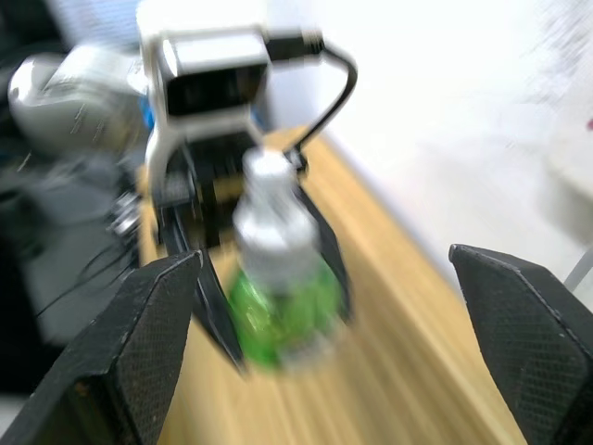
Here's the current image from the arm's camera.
Depth reading at the spot at pixel <41, 91>?
A: 0.464m
B: 0.168m
C: 0.236m
D: 0.331m
=> C: 0.236m
How far is the spot at pixel <401, 401> from where the picture was taken?
A: 0.459m
B: 0.160m
C: 0.271m
=> C: 0.271m
How far back from the lens is the spot at pixel <396, 427>?
A: 0.258m
B: 0.417m
=> A: 0.258m
does the spot at pixel <242, 231> exceed 0.2m in distance from the camera
A: Yes
B: No
=> B: No
Which is nearer in depth, the spot at pixel <412, 277> or the spot at pixel <215, 425>?
A: the spot at pixel <412, 277>
B: the spot at pixel <215, 425>
=> B: the spot at pixel <215, 425>
The spot at pixel <479, 308> and the spot at pixel <242, 231>: distance?
A: 0.149m
B: 0.078m
C: 0.286m
=> B: 0.078m
Check: the spot at pixel <479, 308> nearer than 0.043m to camera?
A: No
B: Yes
=> A: No
How far is the spot at pixel <41, 91> away from the spot at pixel <412, 277>?
A: 0.163m
B: 0.339m
C: 0.235m
D: 0.113m
=> B: 0.339m
